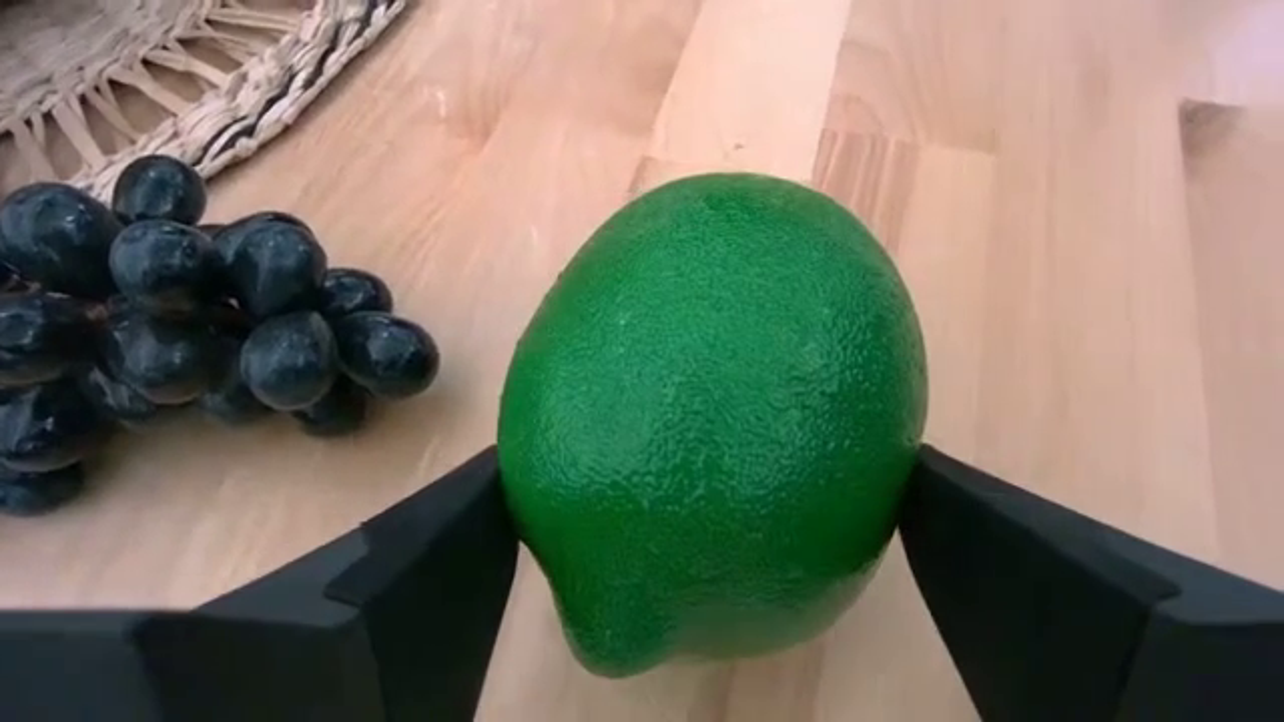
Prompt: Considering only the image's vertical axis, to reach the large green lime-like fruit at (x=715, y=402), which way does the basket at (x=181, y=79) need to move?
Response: Down.

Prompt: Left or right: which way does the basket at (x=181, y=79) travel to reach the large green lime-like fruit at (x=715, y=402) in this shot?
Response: Right.

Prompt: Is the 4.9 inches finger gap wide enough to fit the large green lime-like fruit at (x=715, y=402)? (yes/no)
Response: Yes.

